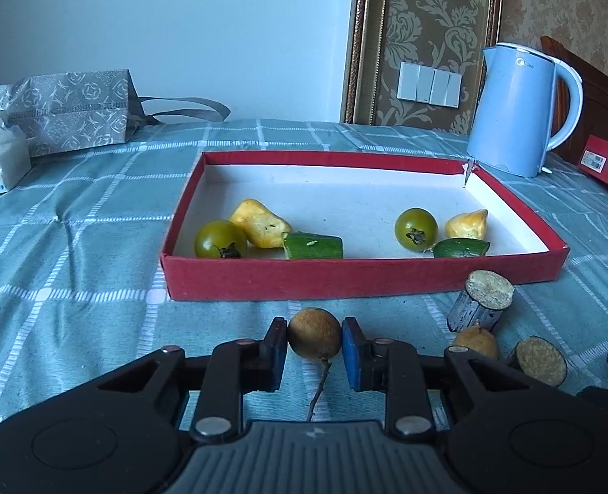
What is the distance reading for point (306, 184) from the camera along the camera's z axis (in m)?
0.349

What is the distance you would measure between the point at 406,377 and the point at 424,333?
0.126 metres

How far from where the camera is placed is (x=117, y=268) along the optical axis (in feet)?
0.722

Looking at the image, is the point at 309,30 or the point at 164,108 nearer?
the point at 164,108

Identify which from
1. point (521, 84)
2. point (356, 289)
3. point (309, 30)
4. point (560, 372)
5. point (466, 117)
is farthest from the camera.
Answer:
point (466, 117)

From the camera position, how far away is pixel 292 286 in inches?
7.85

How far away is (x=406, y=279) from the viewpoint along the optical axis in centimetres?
20.6

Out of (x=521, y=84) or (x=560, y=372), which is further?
(x=521, y=84)

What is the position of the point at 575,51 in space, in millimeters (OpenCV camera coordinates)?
(933, -677, 741)

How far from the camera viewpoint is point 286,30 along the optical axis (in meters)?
0.620

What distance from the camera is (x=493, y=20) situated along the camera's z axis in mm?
624

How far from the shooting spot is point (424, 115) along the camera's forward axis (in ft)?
2.445

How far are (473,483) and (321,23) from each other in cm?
77.5

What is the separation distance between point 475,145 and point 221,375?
0.610 metres

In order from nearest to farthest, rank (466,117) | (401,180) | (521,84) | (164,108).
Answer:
(401,180) < (521,84) < (164,108) < (466,117)

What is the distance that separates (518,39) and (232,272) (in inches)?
41.22

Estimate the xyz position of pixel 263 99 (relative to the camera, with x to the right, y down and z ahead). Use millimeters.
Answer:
(-89, -320, 694)

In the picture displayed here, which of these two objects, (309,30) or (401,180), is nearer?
(401,180)

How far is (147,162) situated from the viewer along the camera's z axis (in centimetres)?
39.7

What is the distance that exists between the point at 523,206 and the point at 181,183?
358 mm

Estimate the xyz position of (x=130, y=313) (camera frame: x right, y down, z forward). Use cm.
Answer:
(-10.5, 4.0, 18.6)

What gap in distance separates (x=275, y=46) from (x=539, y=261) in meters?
0.653

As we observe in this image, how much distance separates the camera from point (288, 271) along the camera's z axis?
0.191 metres
